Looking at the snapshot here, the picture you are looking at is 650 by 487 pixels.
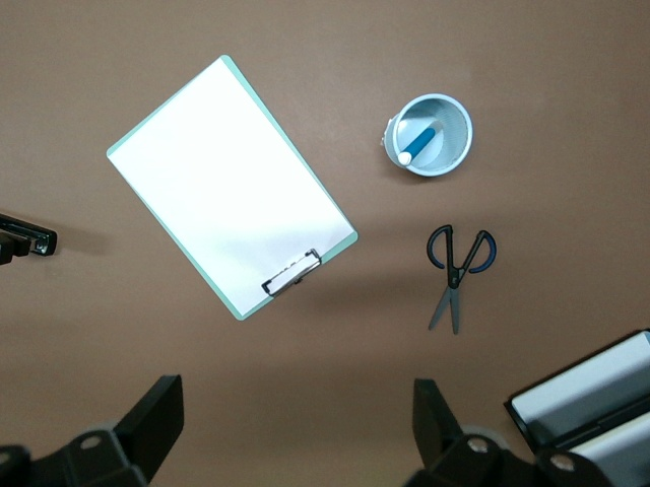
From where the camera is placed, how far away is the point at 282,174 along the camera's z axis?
1.799 feet

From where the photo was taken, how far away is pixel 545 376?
0.593 metres

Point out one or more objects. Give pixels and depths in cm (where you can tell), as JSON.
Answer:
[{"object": "black file tray", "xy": [589, 405], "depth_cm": 57.6}, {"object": "blue marker", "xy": [417, 143], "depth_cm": 48.4}, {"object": "pale blue mesh cup", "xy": [455, 157]}]

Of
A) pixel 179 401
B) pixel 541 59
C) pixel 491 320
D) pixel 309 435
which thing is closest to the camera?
pixel 179 401

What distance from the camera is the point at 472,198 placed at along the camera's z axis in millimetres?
548

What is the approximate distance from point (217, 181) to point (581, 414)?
0.633 m

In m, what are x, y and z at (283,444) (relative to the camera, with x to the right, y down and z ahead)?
(-0.071, 0.323, 0.631)

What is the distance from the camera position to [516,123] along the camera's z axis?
1.729 ft

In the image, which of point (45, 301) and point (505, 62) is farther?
point (45, 301)

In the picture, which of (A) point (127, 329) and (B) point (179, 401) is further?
(A) point (127, 329)

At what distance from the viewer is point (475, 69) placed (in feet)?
1.693

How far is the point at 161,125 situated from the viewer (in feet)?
1.778

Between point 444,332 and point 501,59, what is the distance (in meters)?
0.386

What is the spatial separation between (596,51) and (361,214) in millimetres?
372

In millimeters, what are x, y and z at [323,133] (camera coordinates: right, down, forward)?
(-6, -153, 538)

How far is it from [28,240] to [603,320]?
32.78 inches

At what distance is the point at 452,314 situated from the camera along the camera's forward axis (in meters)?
0.579

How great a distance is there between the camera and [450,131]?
492 millimetres
